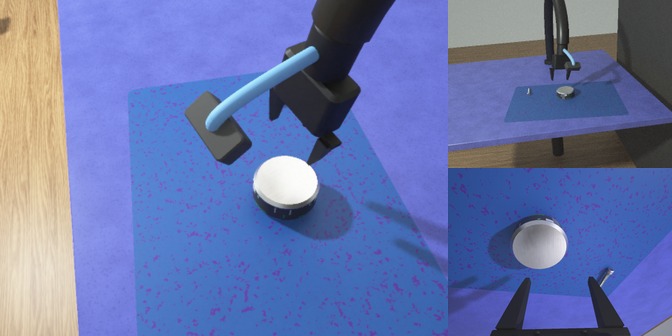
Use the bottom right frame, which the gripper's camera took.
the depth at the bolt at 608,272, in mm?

roughly 257 mm

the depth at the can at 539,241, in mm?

roughly 152 mm

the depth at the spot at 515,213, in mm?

roughly 158 mm

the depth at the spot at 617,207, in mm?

roughly 182 mm

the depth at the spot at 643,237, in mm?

roughly 231 mm

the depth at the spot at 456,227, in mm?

roughly 154 mm

